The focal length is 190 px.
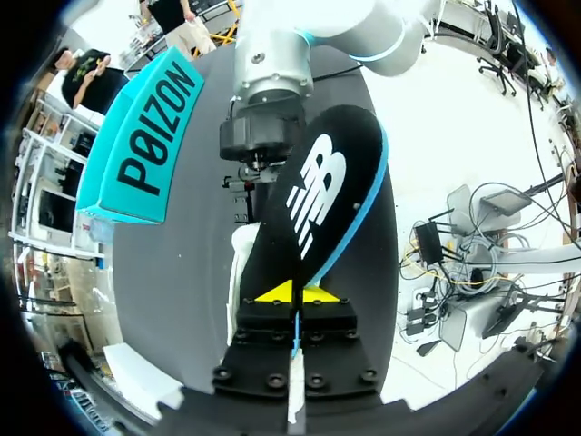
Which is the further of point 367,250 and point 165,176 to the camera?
point 165,176

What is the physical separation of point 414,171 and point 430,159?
0.567 feet

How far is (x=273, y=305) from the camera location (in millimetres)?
84

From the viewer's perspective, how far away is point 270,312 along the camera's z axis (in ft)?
0.257

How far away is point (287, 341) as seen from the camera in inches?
2.64

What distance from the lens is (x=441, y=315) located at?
63.1 centimetres

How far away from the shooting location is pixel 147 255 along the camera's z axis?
0.322 meters

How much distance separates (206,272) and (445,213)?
984mm

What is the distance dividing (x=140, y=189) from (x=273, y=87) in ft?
0.945

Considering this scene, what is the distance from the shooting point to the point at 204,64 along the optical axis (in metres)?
0.435

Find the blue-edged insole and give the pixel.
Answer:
[318,194]

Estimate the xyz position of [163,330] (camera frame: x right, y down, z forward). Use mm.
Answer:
(-278, 248, 278)

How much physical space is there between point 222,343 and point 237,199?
0.240 metres

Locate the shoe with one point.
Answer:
[243,240]

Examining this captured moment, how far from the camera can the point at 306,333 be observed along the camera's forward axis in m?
0.071

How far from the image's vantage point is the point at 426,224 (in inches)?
30.40

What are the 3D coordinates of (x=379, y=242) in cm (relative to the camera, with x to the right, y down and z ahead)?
(11.1, 3.7, 23.3)

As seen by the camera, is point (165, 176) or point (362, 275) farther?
point (165, 176)

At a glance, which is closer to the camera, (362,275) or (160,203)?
(362,275)
